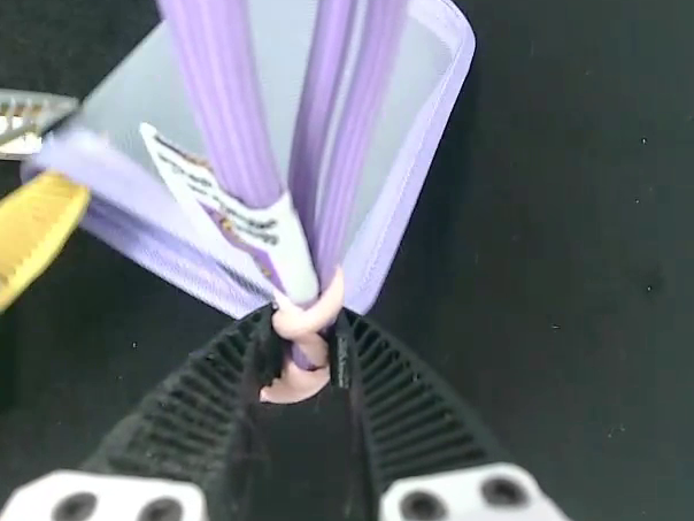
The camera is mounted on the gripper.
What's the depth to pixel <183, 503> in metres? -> 0.072
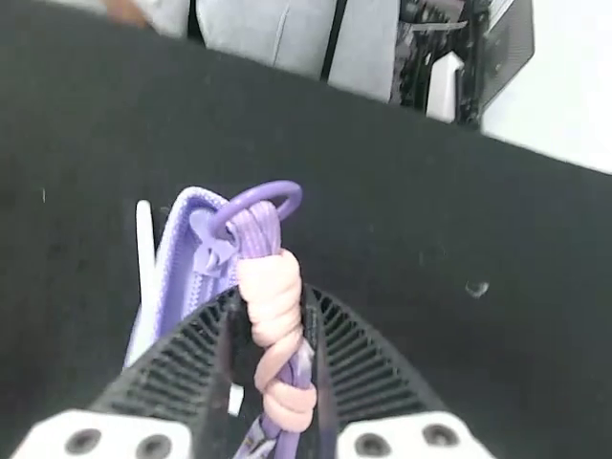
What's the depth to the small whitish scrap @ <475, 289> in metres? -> 0.389
